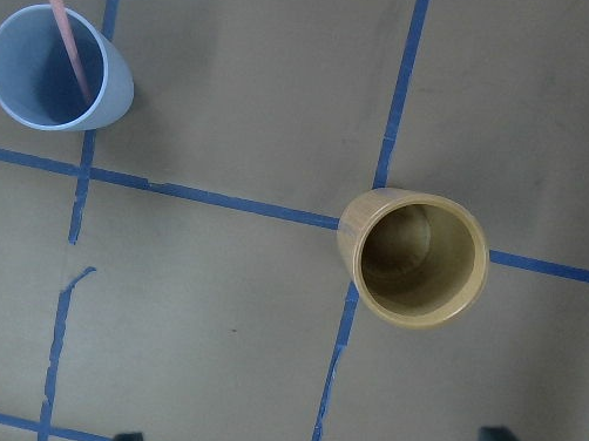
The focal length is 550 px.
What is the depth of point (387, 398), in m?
0.474
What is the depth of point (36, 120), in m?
0.370
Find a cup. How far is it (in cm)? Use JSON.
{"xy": [412, 248], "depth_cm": 44.0}
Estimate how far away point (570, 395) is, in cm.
46.3
